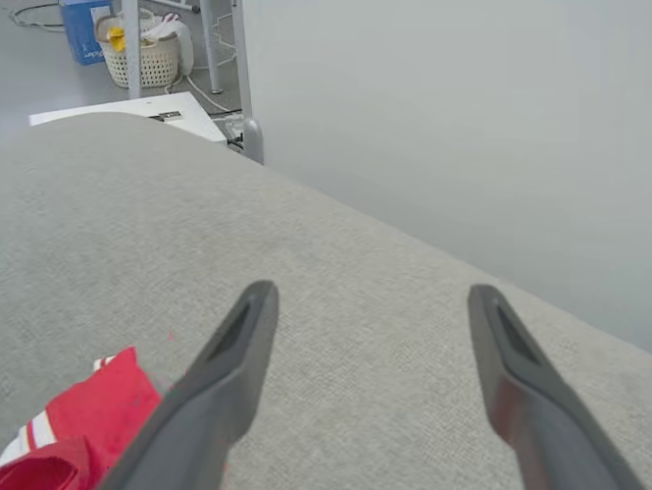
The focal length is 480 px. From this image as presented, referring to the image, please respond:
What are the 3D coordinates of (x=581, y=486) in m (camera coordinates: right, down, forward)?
(0.034, 0.032, 0.061)

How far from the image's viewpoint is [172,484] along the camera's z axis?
0.066 m

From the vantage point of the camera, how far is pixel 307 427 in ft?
0.847

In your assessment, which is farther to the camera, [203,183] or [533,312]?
[203,183]

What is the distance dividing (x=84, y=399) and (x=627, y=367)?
12.64 inches

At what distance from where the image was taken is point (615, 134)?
1.227ft

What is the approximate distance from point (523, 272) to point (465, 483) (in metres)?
0.295

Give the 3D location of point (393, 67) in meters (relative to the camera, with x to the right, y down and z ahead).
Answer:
(0.067, -0.177, 0.480)

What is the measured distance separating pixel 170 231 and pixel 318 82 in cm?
26.7

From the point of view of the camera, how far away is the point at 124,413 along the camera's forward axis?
0.777 feet

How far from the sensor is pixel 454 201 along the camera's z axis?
504mm

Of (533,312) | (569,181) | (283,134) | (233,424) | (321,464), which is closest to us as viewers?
(233,424)

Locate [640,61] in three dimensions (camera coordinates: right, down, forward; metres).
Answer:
(0.232, -0.136, 0.340)

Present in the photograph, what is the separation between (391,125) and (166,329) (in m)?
0.320

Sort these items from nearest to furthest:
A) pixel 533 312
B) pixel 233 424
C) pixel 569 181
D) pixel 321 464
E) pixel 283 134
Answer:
1. pixel 233 424
2. pixel 321 464
3. pixel 533 312
4. pixel 569 181
5. pixel 283 134

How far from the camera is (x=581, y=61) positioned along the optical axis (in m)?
0.366

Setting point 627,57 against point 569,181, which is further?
point 569,181

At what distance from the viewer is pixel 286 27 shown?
552 mm

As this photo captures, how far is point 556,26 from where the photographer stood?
36.7 centimetres

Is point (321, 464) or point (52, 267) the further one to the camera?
point (52, 267)

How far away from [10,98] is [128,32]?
1.582 feet

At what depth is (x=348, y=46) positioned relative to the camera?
50.5 centimetres

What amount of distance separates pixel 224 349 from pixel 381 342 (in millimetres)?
228
